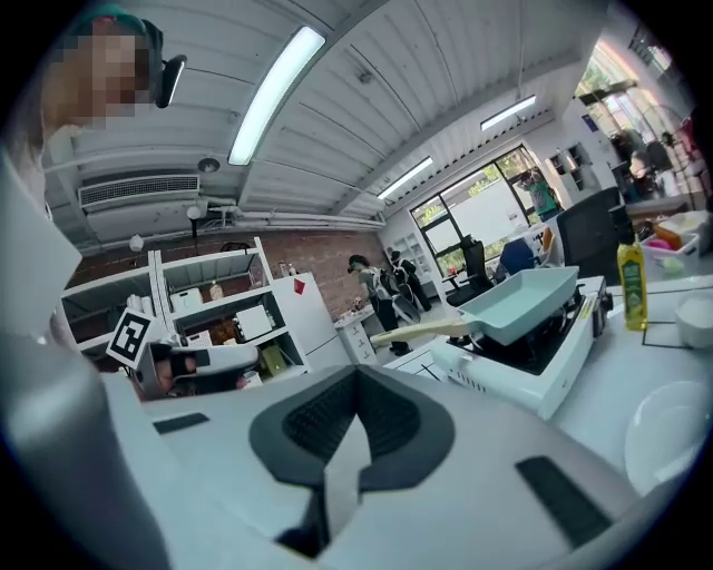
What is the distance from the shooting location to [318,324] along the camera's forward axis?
1.773m

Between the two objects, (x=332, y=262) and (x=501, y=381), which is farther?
(x=332, y=262)

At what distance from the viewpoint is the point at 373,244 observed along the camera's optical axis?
4379 millimetres

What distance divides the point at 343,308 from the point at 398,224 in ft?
9.183

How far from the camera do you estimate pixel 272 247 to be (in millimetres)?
2397

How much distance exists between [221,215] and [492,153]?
5319 mm

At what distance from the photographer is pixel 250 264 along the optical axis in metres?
1.766

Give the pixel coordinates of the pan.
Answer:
[530,304]

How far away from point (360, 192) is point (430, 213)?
2.127 meters

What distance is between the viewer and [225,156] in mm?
1142

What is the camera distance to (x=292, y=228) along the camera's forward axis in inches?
103.26

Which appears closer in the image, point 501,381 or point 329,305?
point 501,381

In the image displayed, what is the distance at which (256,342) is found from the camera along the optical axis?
1.229m

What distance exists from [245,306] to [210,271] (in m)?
0.539

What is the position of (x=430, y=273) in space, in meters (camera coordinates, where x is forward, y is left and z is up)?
(3.740, -1.724, 0.237)

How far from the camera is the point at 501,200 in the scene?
276.5cm

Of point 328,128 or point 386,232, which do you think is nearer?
point 328,128

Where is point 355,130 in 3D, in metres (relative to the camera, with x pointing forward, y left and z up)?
(1.705, 0.013, 1.950)
